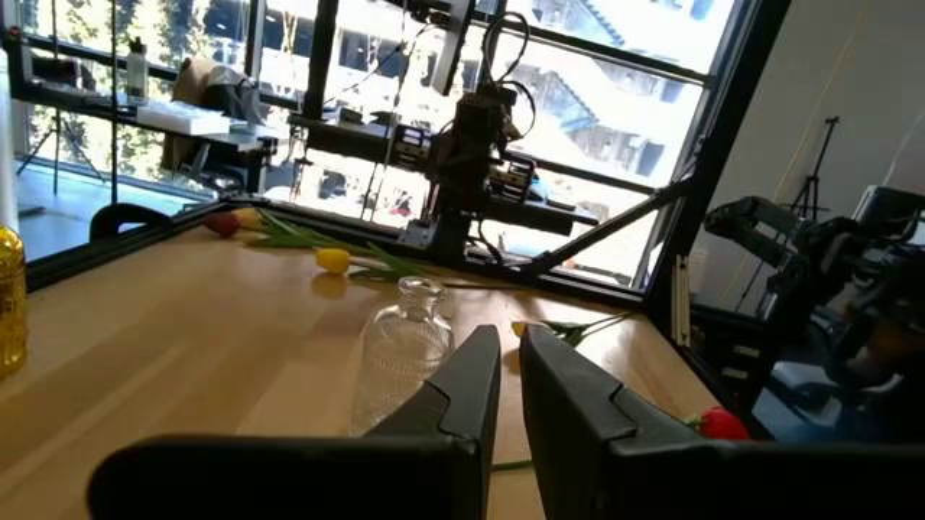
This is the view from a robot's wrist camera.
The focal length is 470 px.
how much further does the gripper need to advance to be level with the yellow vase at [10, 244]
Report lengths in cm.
19.4

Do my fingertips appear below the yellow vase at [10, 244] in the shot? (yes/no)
yes

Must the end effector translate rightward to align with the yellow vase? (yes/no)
no

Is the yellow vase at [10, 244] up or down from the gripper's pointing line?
down

